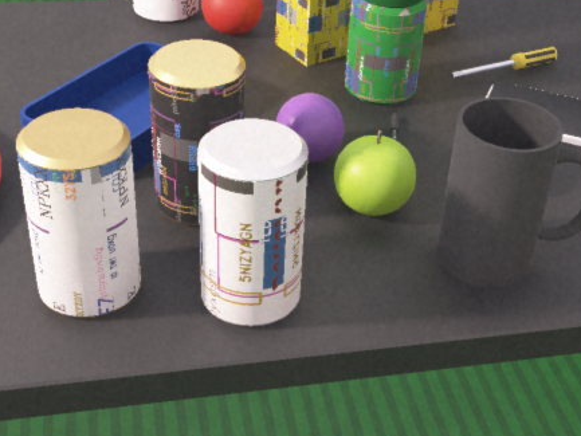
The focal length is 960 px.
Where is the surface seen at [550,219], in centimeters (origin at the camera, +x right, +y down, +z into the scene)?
(20.2, 0.1, 73.2)

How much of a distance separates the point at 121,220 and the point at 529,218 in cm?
26.6

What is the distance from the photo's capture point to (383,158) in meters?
0.69

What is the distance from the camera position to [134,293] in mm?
637

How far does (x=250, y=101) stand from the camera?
0.86 metres

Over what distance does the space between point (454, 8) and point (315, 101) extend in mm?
307

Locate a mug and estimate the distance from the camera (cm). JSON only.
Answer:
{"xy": [505, 191], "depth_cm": 61.6}

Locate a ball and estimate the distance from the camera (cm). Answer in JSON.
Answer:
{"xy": [314, 124], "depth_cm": 74.5}

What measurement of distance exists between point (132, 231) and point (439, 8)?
498 millimetres

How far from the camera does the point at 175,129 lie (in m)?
0.66

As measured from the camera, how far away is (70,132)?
57.7 cm

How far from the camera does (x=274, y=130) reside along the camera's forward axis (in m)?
0.59

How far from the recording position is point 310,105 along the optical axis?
2.458 feet

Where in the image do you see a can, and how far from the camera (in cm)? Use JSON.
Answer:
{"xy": [188, 112], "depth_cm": 64.6}

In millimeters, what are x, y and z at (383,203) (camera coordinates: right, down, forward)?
(68, -11, 698)

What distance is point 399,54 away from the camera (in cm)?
82.6
